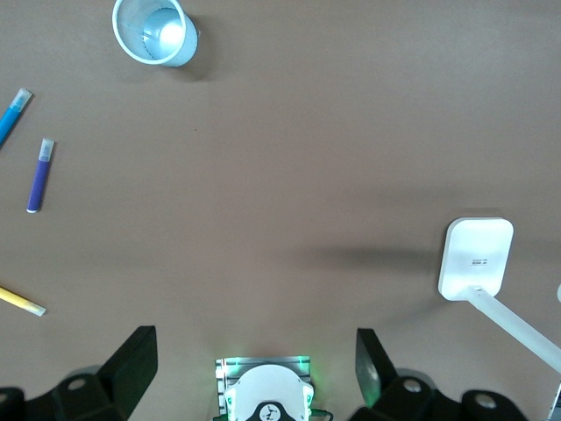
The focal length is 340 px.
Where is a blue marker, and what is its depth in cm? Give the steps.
Position in the image: (41, 171)
Edges: (32, 212), (49, 139)
Size in the image = sqrt((49 - 32)**2 + (212 - 139)**2) = 75 px
True size ~ 13.0 cm
Depth = focal length * true size / size in the image = 340 * 13.0 / 75 = 58.9 cm
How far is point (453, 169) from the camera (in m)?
0.60
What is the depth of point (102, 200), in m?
0.58
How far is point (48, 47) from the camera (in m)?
0.51
